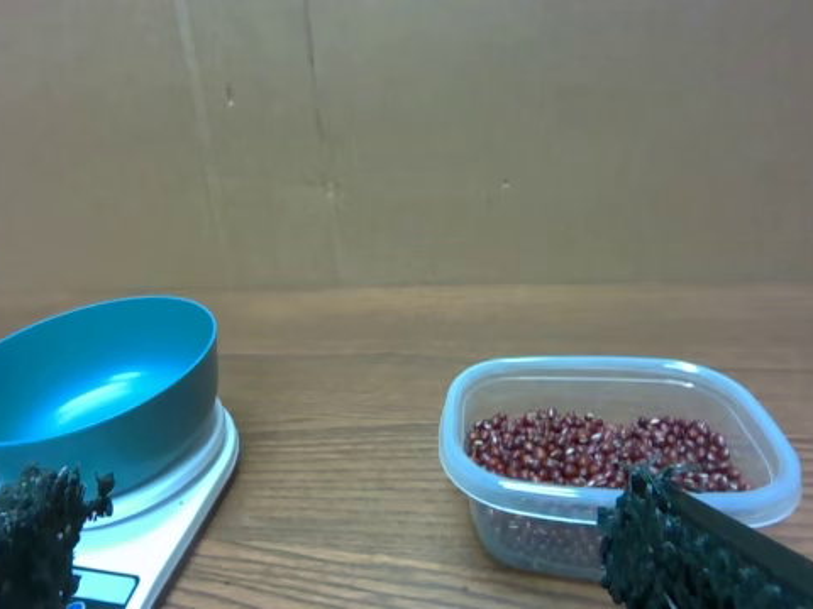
What's the fingertip-to-target distance if the target is the scale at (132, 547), in m? Number only.
0.262
What's the fingertip-to-target distance if the target is the bowl at (83, 396), in m? Number only.
0.372
